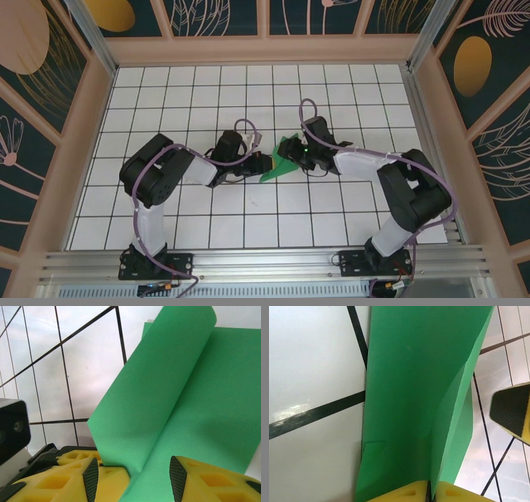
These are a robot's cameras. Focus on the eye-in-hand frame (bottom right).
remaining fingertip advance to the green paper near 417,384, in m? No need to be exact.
That'd be 0.03 meters.
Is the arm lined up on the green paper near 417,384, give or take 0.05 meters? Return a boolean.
True
